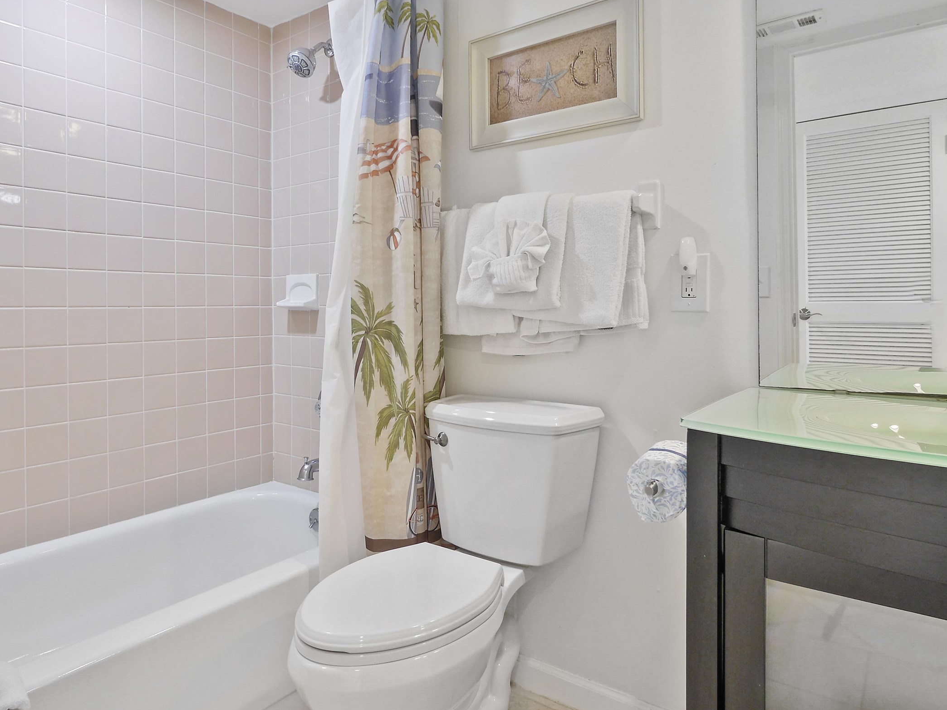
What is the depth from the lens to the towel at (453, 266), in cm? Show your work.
Edges: (470, 209), (472, 335)
Actual span across the view ≈ 34.3 cm
Span in the image = √((472 − 470)² + (335 − 209)²) = 126 px
Focal length ≈ 560 px
Distance = focal length × actual span / span in the image = 560 × 34.3 / 126 = 152.4 cm
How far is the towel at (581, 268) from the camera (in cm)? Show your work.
Edges: (589, 194), (570, 330)
Actual span across the view ≈ 33.0 cm
Span in the image = √((589 − 570)² + (330 − 194)²) = 137 px
Distance = focal length × actual span / span in the image = 560 × 33.0 / 137 = 134.9 cm
